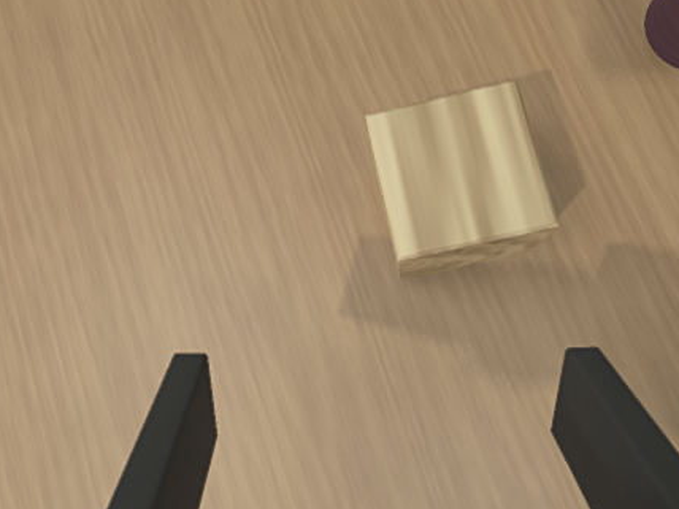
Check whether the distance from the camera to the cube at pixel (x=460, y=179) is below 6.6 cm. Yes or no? no
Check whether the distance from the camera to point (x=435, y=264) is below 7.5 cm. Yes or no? no
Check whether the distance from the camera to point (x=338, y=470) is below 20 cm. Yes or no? yes
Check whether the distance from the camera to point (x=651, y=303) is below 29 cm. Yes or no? yes
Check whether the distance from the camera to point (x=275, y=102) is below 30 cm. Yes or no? yes
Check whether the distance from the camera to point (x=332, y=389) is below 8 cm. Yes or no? no
